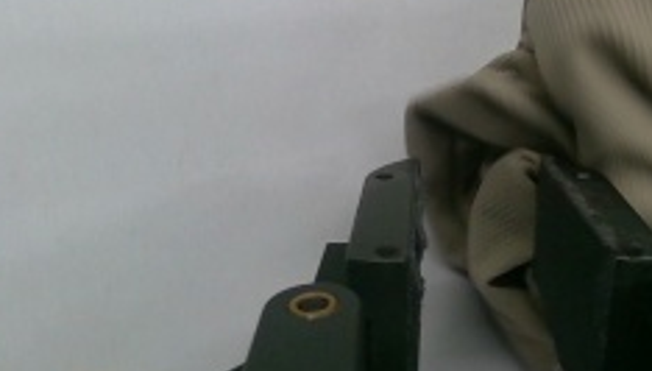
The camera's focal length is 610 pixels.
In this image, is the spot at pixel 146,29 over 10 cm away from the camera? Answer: Yes.
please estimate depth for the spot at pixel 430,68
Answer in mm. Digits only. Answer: 179
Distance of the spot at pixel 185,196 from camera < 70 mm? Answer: No.
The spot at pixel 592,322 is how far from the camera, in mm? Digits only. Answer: 79
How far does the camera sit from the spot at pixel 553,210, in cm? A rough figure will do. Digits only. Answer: 10
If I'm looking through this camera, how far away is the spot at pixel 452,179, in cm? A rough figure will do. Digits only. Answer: 14
